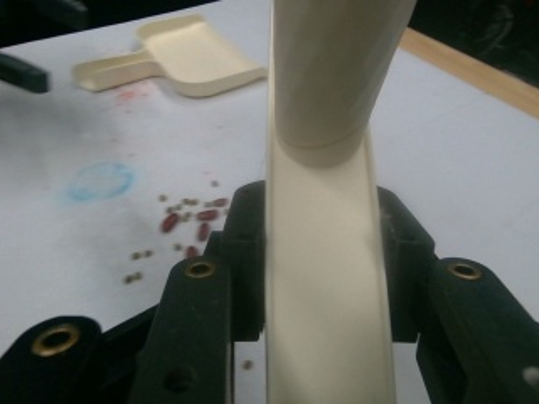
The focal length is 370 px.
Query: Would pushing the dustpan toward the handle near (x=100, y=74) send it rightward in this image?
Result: No
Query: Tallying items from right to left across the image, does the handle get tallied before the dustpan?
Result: No
